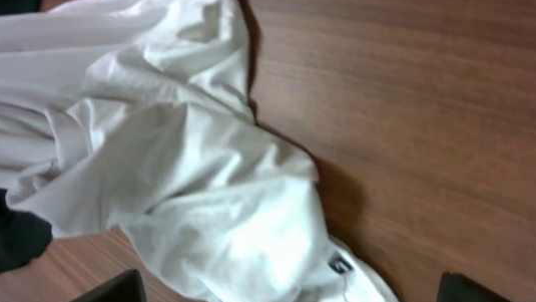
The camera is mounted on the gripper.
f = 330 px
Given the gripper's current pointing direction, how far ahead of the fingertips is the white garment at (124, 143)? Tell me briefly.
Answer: About 19.4 cm, forward only.
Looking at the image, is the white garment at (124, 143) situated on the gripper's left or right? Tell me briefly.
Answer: The white garment at (124, 143)? left.
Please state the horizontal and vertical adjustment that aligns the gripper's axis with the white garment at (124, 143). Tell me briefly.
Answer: Go 15.4 cm to the left and 2.8 cm down.
